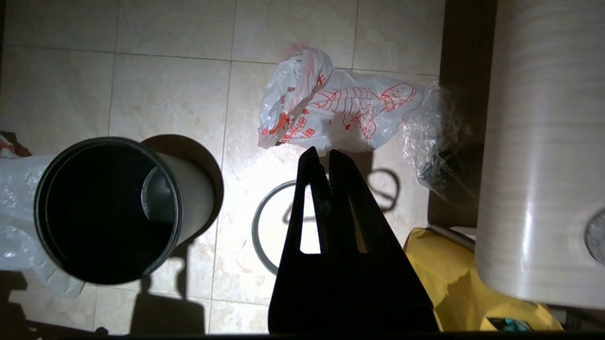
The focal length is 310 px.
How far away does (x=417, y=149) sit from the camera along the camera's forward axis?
737 mm

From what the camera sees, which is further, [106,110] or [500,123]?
[106,110]

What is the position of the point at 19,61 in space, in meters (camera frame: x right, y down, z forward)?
(-0.766, -0.298, 0.810)

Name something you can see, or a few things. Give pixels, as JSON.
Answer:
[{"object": "grey hoop", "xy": [259, 236]}]

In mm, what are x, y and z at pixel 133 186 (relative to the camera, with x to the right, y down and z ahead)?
(-416, 36, 735)

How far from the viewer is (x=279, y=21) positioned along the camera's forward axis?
2.478 ft

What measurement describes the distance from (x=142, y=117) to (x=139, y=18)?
26.7 centimetres

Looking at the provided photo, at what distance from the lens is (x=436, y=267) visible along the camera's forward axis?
58.4cm

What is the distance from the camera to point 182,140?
0.777 m

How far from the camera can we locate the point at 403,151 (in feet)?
2.448

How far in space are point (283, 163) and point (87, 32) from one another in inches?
25.48

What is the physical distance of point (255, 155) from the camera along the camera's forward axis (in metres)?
0.765

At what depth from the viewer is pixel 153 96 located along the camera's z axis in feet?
2.622

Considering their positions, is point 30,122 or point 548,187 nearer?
point 548,187

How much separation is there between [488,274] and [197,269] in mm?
654

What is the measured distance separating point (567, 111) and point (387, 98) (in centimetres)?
34.5

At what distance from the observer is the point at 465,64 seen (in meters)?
0.725

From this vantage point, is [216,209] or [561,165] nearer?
[561,165]
